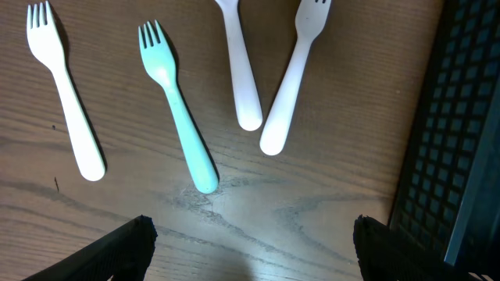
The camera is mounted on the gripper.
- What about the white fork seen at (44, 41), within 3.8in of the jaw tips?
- no
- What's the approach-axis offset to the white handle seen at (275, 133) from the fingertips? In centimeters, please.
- 13.7cm
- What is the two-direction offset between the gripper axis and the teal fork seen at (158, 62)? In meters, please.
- left: 0.078m / up: 0.038m
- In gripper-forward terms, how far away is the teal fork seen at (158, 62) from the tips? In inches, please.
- 5.9in
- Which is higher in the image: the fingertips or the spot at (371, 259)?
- the fingertips
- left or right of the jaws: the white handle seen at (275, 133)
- right
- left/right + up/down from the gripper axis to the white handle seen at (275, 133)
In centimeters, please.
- right: 2.1cm / down: 2.2cm
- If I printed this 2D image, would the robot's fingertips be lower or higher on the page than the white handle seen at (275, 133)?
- lower
